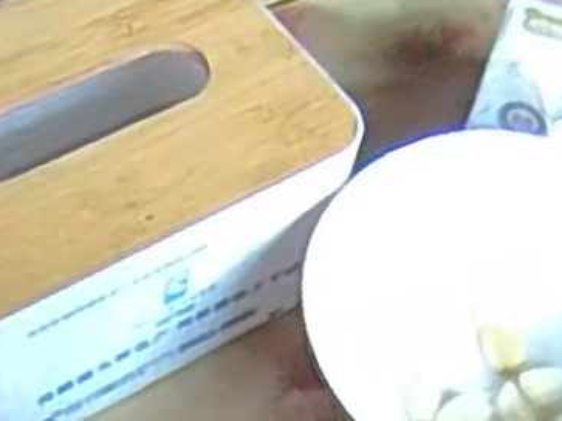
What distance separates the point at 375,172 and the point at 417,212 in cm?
2.1

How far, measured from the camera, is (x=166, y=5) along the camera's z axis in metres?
0.420

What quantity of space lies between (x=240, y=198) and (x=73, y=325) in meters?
0.066

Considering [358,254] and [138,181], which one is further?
[358,254]

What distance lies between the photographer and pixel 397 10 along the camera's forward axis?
1.835 ft

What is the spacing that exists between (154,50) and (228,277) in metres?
0.083

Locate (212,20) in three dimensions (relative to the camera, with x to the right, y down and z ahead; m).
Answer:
(-0.024, -0.067, 0.417)

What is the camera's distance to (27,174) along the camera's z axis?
375mm

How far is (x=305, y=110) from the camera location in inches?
15.50

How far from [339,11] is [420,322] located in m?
0.182

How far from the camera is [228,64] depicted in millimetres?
405

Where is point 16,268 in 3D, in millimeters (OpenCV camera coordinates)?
(-79, 17, 350)

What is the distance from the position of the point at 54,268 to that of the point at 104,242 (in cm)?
1.7

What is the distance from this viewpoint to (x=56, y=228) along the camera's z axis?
36.0 cm

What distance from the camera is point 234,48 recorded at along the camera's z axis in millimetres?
409

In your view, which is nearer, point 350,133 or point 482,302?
point 350,133

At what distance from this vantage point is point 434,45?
21.39 inches

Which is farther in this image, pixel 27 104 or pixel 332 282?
pixel 332 282

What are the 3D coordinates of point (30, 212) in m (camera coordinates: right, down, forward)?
(-0.077, 0.001, 0.363)

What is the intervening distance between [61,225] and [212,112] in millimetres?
66

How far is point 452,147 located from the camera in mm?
437
